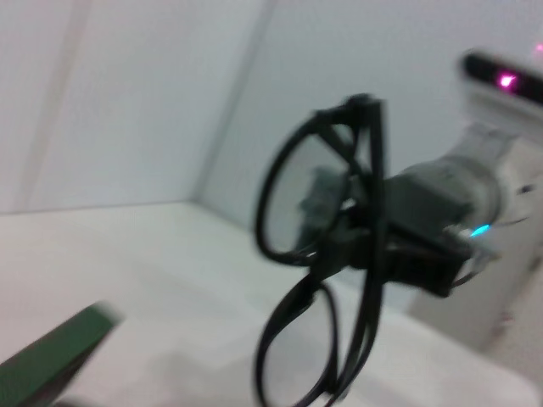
1. camera to the surface at 394,170 distance pls
Use m. Just the number.
0.759
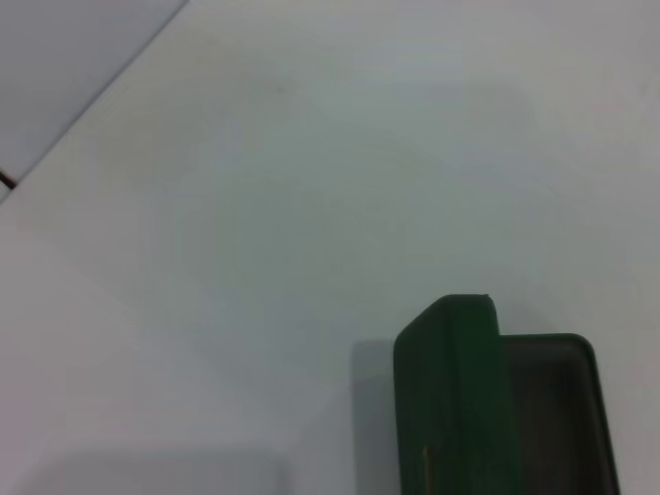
2. camera to the surface at 250,469 distance pls
Use m. Just the number.
0.259
